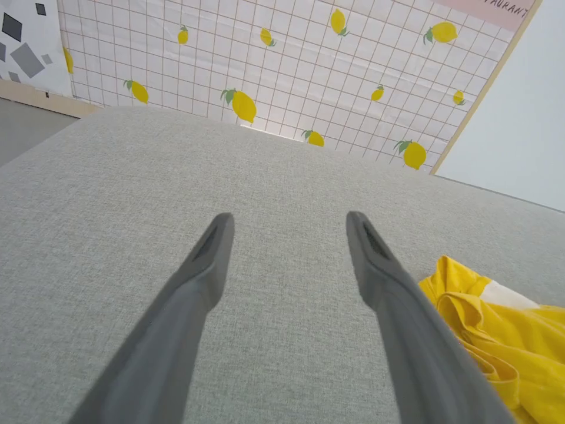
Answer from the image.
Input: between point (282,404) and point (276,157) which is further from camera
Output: Point (276,157)
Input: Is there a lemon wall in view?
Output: Yes
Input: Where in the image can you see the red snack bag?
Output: Not in frame
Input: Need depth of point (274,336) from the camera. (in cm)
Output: About 19.2 cm
